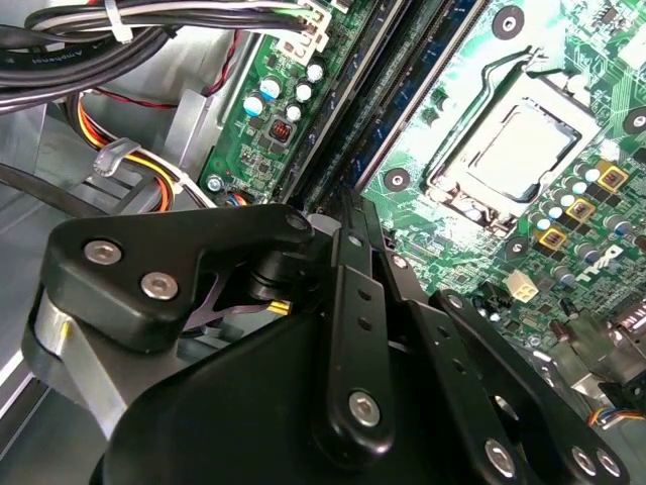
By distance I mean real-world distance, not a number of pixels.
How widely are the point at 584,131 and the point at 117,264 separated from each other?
186 mm

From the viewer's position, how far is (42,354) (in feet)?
0.25

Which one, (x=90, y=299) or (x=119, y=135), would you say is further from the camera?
(x=119, y=135)

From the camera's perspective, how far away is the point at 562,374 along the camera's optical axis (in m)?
0.23

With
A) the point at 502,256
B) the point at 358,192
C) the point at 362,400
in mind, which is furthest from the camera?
the point at 502,256

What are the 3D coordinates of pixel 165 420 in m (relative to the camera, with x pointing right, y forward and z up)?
(-0.022, 0.055, -0.025)

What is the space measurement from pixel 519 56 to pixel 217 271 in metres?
0.15

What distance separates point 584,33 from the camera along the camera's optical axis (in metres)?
0.15

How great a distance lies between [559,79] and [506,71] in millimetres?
22

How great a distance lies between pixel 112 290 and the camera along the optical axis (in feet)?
0.22

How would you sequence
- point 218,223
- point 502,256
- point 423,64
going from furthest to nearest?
point 502,256 > point 423,64 > point 218,223

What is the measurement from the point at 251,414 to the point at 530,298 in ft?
0.62

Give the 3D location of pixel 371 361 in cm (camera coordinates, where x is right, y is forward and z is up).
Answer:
(0.9, 7.4, -2.3)

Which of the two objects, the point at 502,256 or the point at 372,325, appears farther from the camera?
the point at 502,256

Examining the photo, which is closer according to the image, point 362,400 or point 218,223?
point 362,400

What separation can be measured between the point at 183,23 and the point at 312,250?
72mm

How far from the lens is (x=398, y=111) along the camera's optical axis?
159 millimetres

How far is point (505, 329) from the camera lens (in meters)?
0.24

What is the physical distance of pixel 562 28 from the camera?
15.4 cm

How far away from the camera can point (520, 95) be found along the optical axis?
0.535 ft

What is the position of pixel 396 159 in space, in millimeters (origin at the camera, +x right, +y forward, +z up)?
(34, 183, 37)

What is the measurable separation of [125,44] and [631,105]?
0.20 metres

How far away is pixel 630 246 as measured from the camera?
20.6 cm
